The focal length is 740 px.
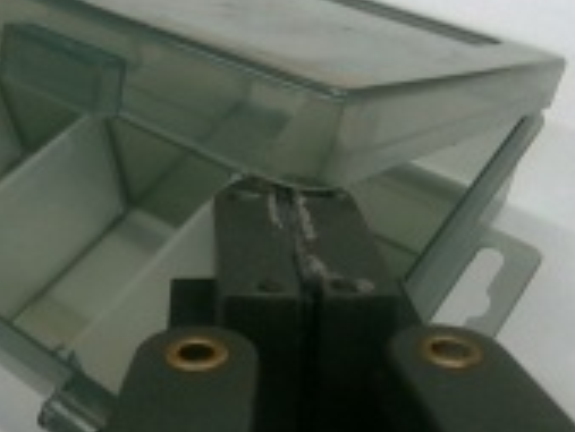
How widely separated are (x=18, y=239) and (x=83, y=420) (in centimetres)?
6.4

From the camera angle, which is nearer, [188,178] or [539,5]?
[188,178]

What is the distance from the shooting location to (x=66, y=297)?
0.675 feet

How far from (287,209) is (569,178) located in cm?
16.2

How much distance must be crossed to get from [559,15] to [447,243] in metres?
0.161

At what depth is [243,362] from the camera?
0.072 metres

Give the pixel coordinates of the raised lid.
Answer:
(151, 18)

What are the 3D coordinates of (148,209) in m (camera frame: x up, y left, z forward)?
(0.002, 0.042, 0.222)

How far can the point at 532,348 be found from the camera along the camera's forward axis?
19.4cm

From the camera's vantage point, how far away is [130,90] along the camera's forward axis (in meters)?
0.099

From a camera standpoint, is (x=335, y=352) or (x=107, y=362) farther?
(x=107, y=362)

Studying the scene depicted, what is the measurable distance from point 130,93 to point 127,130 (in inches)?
4.23

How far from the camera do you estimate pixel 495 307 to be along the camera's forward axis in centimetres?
16.0

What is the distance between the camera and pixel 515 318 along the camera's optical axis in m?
0.200

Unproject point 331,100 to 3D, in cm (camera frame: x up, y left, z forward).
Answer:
(1.3, -0.5, 8.7)

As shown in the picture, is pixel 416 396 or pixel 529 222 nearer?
pixel 416 396

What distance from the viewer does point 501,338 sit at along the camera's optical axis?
0.643 ft

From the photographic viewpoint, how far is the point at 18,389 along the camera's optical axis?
186 mm
